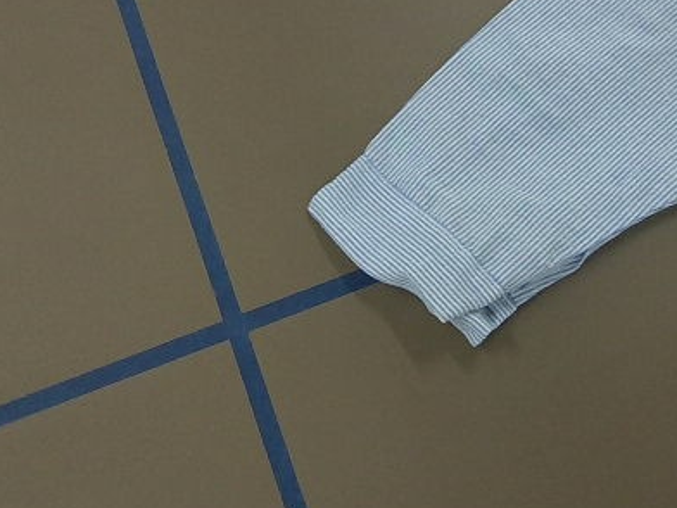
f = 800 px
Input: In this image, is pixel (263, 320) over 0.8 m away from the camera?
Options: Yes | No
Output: No
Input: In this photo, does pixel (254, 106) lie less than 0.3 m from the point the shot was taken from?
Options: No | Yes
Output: No
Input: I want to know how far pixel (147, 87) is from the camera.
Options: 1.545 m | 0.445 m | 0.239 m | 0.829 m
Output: 0.445 m
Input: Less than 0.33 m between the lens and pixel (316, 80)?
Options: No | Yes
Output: No
